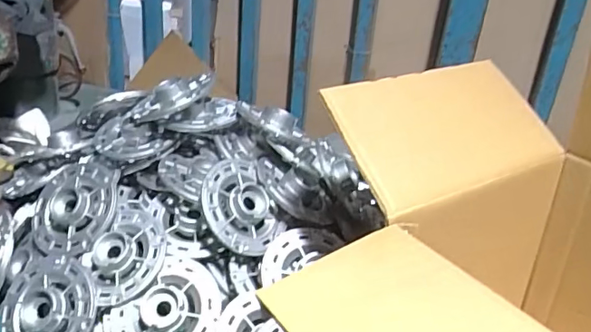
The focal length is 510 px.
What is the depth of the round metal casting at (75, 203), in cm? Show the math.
Opposite edges: (75, 163), (75, 256)
Physical span ≈ 10.5 cm
Span in pixels = 256 − 163 = 93 px
Distance from the camera = focal length × physical span / span in pixels = 510 × 10.5 / 93 = 57.6 cm
